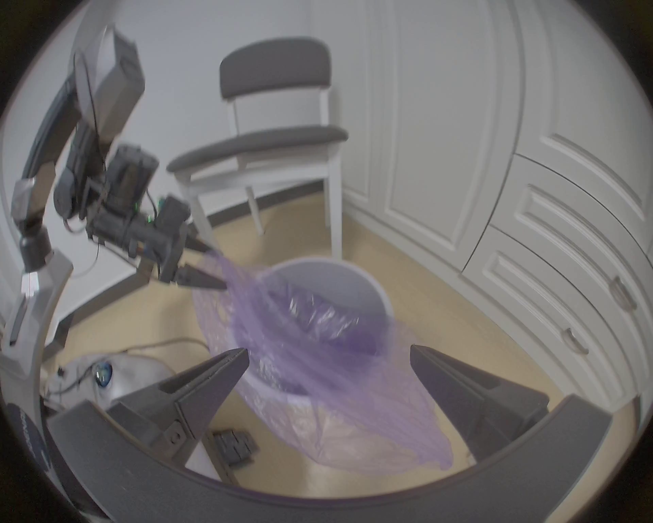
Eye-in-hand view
Prompt: What is the distance between the camera and the point at x=268, y=212 in m? Answer in a sentence.
Response: I'd say 1.011 metres.

Prompt: Can you tell how far the point at x=455, y=338 is from the camera in m? Answer in a sentence.
Response: It's 0.400 metres away.

Prompt: The point at x=269, y=249 and the point at x=468, y=319: which of them is farther from the lens? Answer in a sentence.
Response: The farther one is the point at x=269, y=249.

